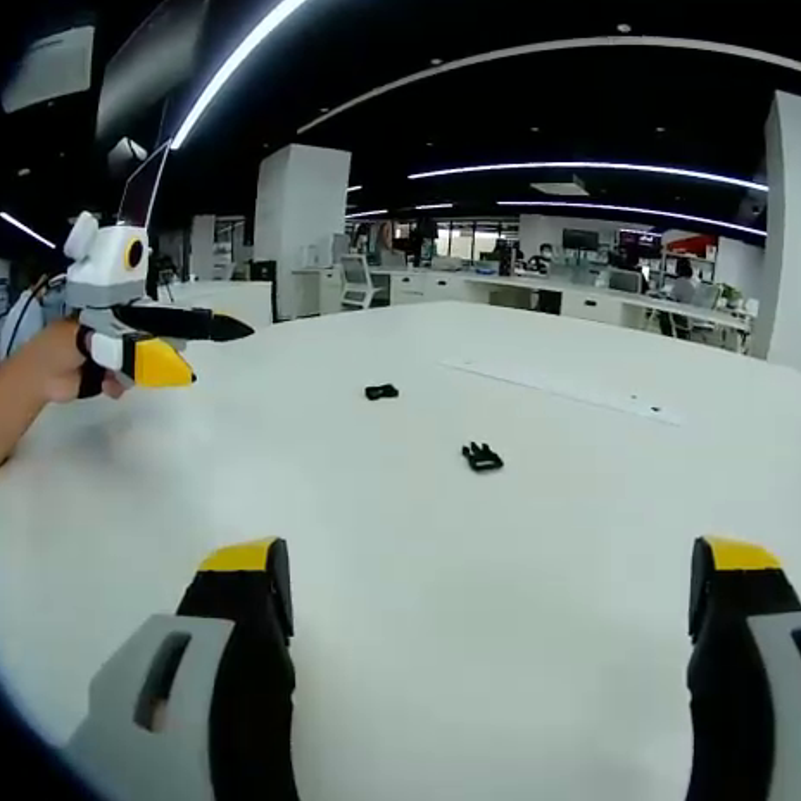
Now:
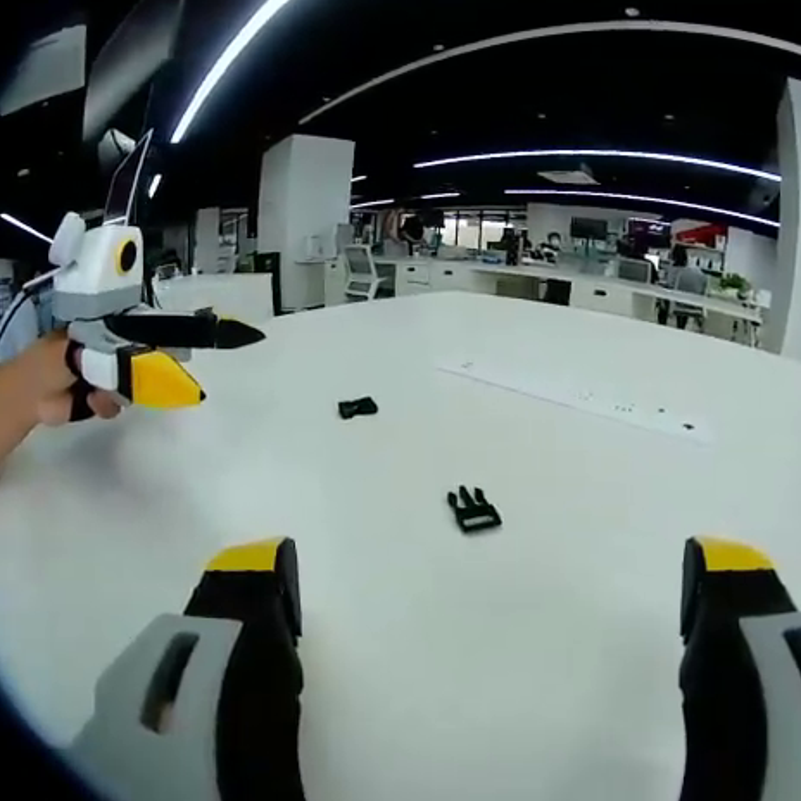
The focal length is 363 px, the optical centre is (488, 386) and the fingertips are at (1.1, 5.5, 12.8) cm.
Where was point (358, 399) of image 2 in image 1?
[381, 385]
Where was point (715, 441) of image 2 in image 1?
[702, 433]
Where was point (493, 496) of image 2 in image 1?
[499, 457]
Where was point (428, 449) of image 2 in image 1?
[433, 437]
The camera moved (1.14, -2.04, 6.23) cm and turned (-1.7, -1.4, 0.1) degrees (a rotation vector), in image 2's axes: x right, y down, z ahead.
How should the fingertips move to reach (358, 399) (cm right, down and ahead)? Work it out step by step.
Match in image 1: (381, 385)
Lens distortion: too large to triangulate
Depth: about 27.3 cm
Right of the camera: about -10.3 cm
Down from the camera: about 1.1 cm
From the fingertips = (right, down, depth) - fingertips = (-10.3, 1.1, 27.3) - (1.1, 5.5, 12.8) = (-11.4, -4.4, 14.5) cm
Between the fingers? no
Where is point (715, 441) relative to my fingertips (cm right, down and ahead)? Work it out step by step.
Match in image 1: (702, 433)
Lens distortion: too large to triangulate
Depth: about 25.1 cm
Right of the camera: about 18.5 cm
Down from the camera: about 4.5 cm
From the fingertips = (right, down, depth) - fingertips = (18.5, 4.5, 25.1) - (1.1, 5.5, 12.8) = (17.4, -1.0, 12.3) cm
Between the fingers? no
